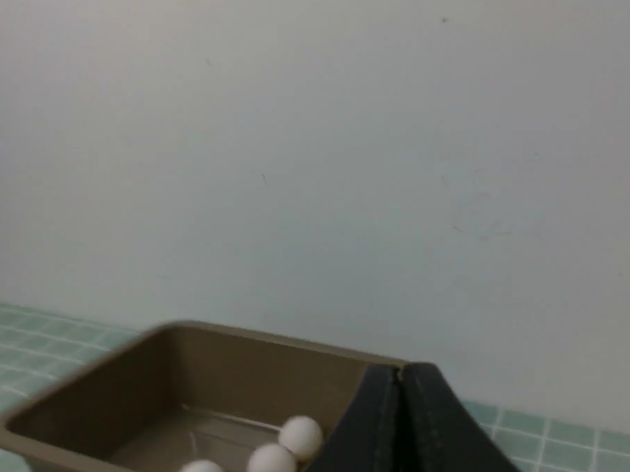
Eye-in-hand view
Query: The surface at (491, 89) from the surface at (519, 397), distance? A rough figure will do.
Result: 32 centimetres.
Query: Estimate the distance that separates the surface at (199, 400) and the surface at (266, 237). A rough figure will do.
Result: 19 centimetres.
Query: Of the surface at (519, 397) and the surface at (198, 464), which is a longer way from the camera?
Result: The surface at (519, 397).
